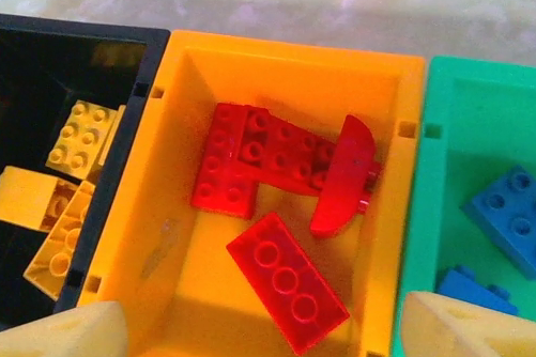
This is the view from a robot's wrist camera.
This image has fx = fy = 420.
Which piece, right or left, would the yellow brick located at column 74, row 153 land in if the picture were sliced top to bottom at a point between the yellow brick located at column 74, row 153 and the blue brick located at column 527, row 224? Answer in JSON.
Answer:
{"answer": "left"}
If a curtain were drawn across the photo starting from the left edge, would the blue brick located at column 527, row 224 be hidden before the centre is? Answer in JSON.
Answer:
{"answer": "no"}
To push the yellow brick located at column 74, row 153 off the farther of the photo's left and right edges, which side of it do I poke, left or right? Answer in JSON.
Answer:
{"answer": "left"}
